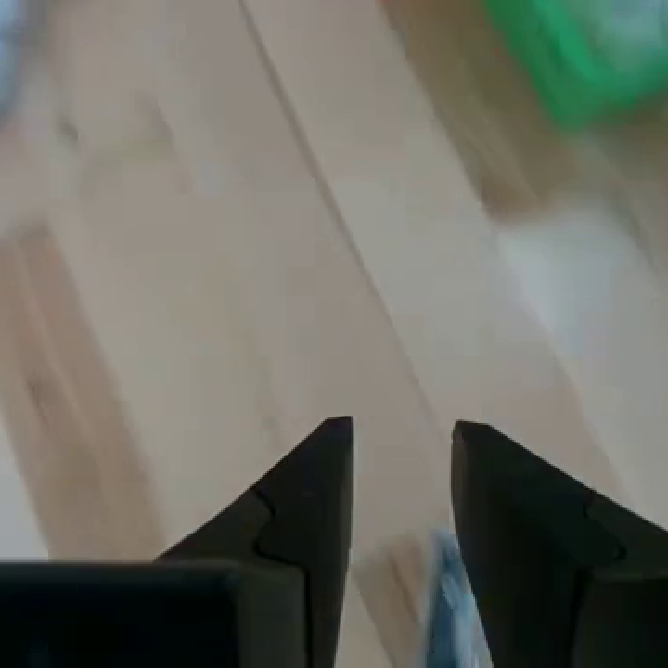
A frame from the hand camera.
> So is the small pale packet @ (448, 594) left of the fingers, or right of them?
Right.
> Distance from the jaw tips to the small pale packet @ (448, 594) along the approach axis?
48 millimeters.
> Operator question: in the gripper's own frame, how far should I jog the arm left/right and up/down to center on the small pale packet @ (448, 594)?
Right 20 millimeters, down 82 millimeters.
